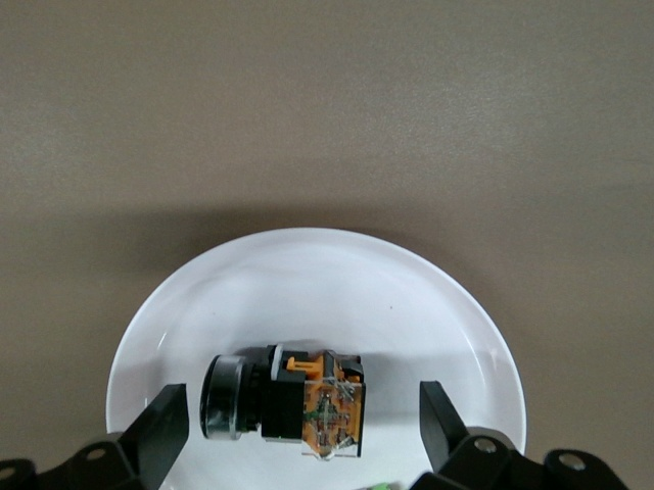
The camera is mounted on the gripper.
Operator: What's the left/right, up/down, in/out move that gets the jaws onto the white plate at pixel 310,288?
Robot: 0.2 cm to the right / 3.9 cm up / 2.0 cm forward
